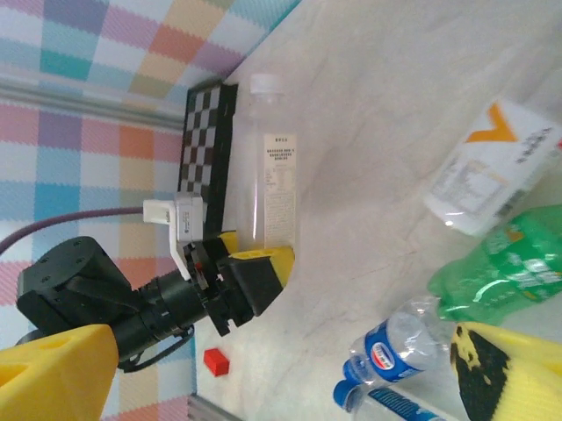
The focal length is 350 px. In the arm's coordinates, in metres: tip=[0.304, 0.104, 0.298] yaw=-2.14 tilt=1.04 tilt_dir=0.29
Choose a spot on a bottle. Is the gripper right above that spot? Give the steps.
Bottle: pixel (512, 271)
Spot straight below the gripper: (553, 289)
Offset right in the image ~ -0.020 m
Offset up in the image ~ 0.012 m
Image right, in the arm's axes = (cos(yaw), sin(yaw)) = (cos(-2.14), sin(-2.14)) = (-0.539, -0.842)
Image up, in the arm's axes = (-sin(yaw), cos(yaw)) = (0.842, -0.539)
Move = offset right * image right + offset up * image up = -0.020 * (-0.539, -0.842) + 0.012 * (0.842, -0.539) = (0.021, 0.010) m
New position = tip + move = (0.304, 0.104) + (0.021, 0.010) = (0.325, 0.114) m
Distance to move = sqrt(0.021**2 + 0.010**2) = 0.023 m
Lined up (within 0.02 m)? 0.023 >= 0.02, so no
